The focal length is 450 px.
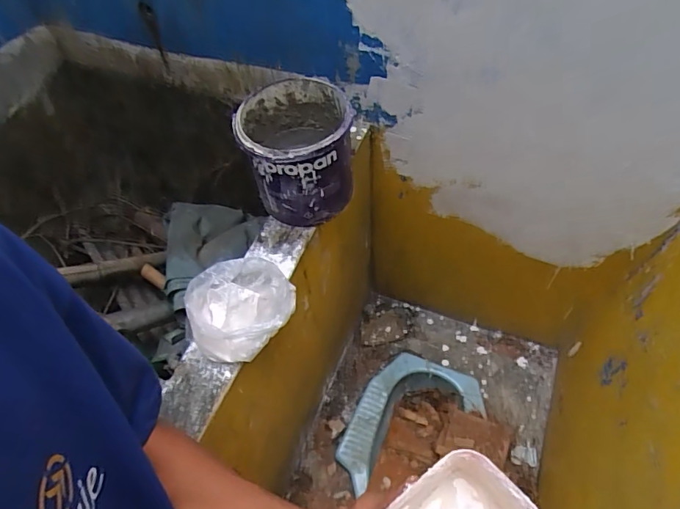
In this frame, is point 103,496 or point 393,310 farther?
point 393,310

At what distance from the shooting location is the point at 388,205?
1.135 meters

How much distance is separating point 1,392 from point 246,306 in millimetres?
472

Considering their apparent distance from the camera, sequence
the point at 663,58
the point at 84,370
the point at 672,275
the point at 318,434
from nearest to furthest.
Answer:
the point at 84,370 → the point at 663,58 → the point at 672,275 → the point at 318,434

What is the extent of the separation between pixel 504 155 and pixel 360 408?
2.668ft

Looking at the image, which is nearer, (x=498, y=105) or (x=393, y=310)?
(x=498, y=105)

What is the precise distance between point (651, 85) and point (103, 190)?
4.624ft

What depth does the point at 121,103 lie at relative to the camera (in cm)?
117.4

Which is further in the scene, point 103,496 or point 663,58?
point 663,58

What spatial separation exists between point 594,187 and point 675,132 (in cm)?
15.9

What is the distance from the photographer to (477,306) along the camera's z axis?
1288 mm

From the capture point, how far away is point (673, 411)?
27.29 inches

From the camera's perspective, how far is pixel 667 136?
0.734m

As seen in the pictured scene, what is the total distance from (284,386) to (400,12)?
693 millimetres

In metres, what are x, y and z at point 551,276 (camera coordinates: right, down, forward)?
(0.508, 0.052, 1.094)

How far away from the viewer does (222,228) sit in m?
1.242

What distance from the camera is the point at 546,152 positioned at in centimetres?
84.2

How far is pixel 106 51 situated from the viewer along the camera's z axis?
107.1 centimetres

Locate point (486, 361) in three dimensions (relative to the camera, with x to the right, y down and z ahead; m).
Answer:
(0.450, 0.328, 1.395)

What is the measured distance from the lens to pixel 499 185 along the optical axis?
95.3cm

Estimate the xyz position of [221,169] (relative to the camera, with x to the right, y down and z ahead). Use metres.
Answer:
(-0.325, -0.232, 1.244)

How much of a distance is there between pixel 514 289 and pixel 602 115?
1.734 feet

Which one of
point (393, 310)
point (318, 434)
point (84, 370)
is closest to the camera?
point (84, 370)
